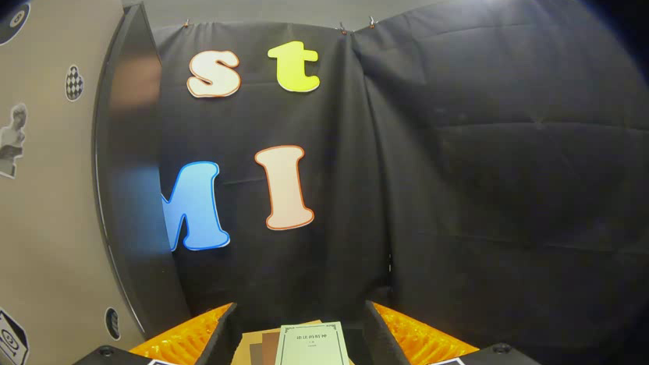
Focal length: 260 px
The spot at pixel (455, 323) is it farther from camera than the spot at pixel (220, 61)? Answer: Nope
Tell me how far into the scene the spot at pixel (431, 171) sits, measured from the camera. Use cm. Answer: Close to 52.0 centimeters.
Using depth, how far is the spot at pixel (431, 171) from the spot at pixel (177, 189) in cm? Answer: 55.7 centimeters or so.
What's the spatial distance between the spot at pixel (449, 168) and the spot at pixel (220, 61) in cm? Answer: 61.3 centimeters or so.
What's the camera's distance to the spot at pixel (434, 294) in cm? Answer: About 49.7 centimeters.
Is the separation between the spot at pixel (177, 189) and the camera under 30 centimeters? Answer: Nope
90 centimeters: is the spot at pixel (462, 235) farther than that from the camera? Answer: Nope
Tell me the distance between the camera and the spot at pixel (449, 168). Use cm. Answer: Depth: 47.8 centimeters.
